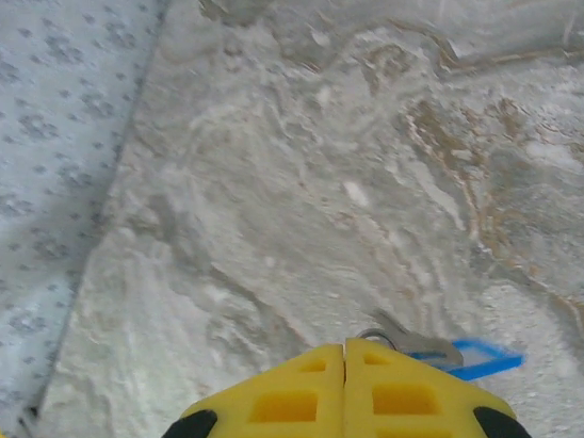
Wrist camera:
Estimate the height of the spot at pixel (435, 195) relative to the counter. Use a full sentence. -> Relative to the counter, the height of the spot at pixel (435, 195) is 0.0 centimeters.
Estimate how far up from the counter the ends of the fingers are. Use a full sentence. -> The fingertips are 21.8 centimeters off the counter.
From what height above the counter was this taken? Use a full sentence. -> The camera is 30.0 centimeters above the counter.
